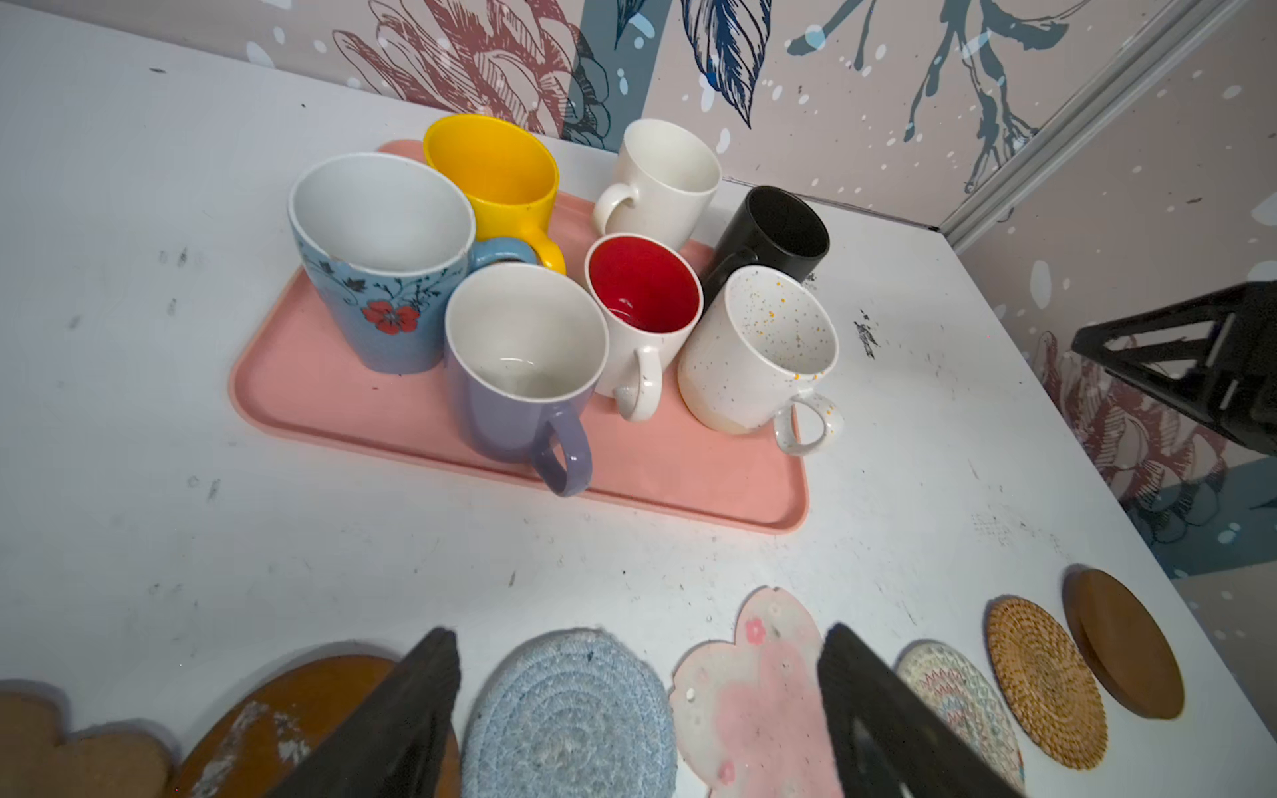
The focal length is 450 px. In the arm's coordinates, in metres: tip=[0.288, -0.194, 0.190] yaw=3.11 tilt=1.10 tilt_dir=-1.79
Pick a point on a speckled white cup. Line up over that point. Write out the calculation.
Speckled white cup: at (760, 314)
Where the gripper would land: (514, 691)
Gap right in the image: about 0.150 m
Gap up in the image: about 0.233 m
Image right, in the arm's axes = (cos(yaw), sin(yaw)) = (cos(3.11), sin(3.11)) = (-1.000, 0.032)
Image up, in the arm's axes = (-sin(yaw), cos(yaw)) = (-0.032, -1.000)
Move = gap right * image right + gap up * image up = 0.150 * (-1.000, 0.032) + 0.233 * (-0.032, -1.000) = (-0.157, -0.228) m
New position = tip + move = (0.288, -0.194) + (-0.157, -0.228) = (0.131, -0.422) m
Distance to move = sqrt((-0.157)^2 + (-0.228)^2) = 0.277 m
Lined up already (within 0.02 m)? 0.277 >= 0.02, so no
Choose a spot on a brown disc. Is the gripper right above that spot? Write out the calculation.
Brown disc: at (294, 710)
Where the gripper would land: (514, 691)
Gap right in the image: about -0.093 m
Gap up in the image: about -0.007 m
Image right, in the arm's axes = (cos(yaw), sin(yaw)) = (cos(3.11), sin(3.11)) = (-1.000, 0.032)
Image up, in the arm's axes = (-sin(yaw), cos(yaw)) = (-0.032, -1.000)
Move = gap right * image right + gap up * image up = -0.093 * (-1.000, 0.032) + (-0.007) * (-0.032, -1.000) = (0.093, 0.004) m
New position = tip + move = (0.288, -0.194) + (0.093, 0.004) = (0.381, -0.190) m
Distance to move = sqrt(0.093^2 + 0.004^2) = 0.093 m
Lined up (within 0.02 m)? 0.093 >= 0.02, so no
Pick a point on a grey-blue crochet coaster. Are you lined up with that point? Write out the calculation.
Grey-blue crochet coaster: at (569, 733)
Where the gripper would land: (514, 691)
Gap right in the image: about 0.031 m
Gap up in the image: about -0.017 m
Image right, in the arm's axes = (cos(yaw), sin(yaw)) = (cos(3.11), sin(3.11)) = (-1.000, 0.032)
Image up, in the arm's axes = (-sin(yaw), cos(yaw)) = (-0.032, -1.000)
Move = gap right * image right + gap up * image up = 0.031 * (-1.000, 0.032) + (-0.017) * (-0.032, -1.000) = (-0.030, 0.018) m
New position = tip + move = (0.288, -0.194) + (-0.030, 0.018) = (0.258, -0.176) m
Distance to move = sqrt((-0.030)^2 + 0.018^2) = 0.035 m
Lined up (within 0.02 m)? 0.035 >= 0.02, so no
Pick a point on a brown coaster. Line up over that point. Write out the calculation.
Brown coaster: at (1039, 669)
Where the gripper would land: (514, 691)
Gap right in the image: about 0.404 m
Gap up in the image: about 0.014 m
Image right, in the arm's axes = (cos(yaw), sin(yaw)) = (cos(3.11), sin(3.11)) = (-1.000, 0.032)
Image up, in the arm's axes = (-sin(yaw), cos(yaw)) = (-0.032, -1.000)
Move = gap right * image right + gap up * image up = 0.404 * (-1.000, 0.032) + 0.014 * (-0.032, -1.000) = (-0.404, -0.001) m
New position = tip + move = (0.288, -0.194) + (-0.404, -0.001) = (-0.116, -0.195) m
Distance to move = sqrt((-0.404)^2 + (-0.001)^2) = 0.404 m
Lined up already (within 0.02 m)? 0.404 >= 0.02, so no
